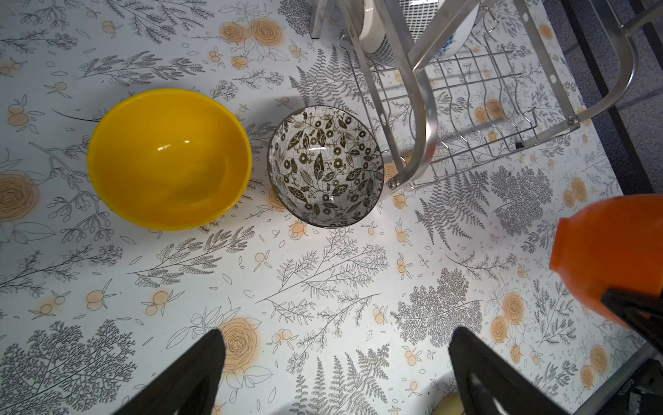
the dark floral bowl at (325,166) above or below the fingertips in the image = above
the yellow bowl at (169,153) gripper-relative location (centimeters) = 15.6 left; 3.1 up; 15.5 forward
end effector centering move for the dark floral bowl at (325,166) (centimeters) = 1.1 left; 0.2 up
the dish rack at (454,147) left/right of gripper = right
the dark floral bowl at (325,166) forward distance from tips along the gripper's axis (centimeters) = 20.5
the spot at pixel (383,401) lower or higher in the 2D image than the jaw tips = lower
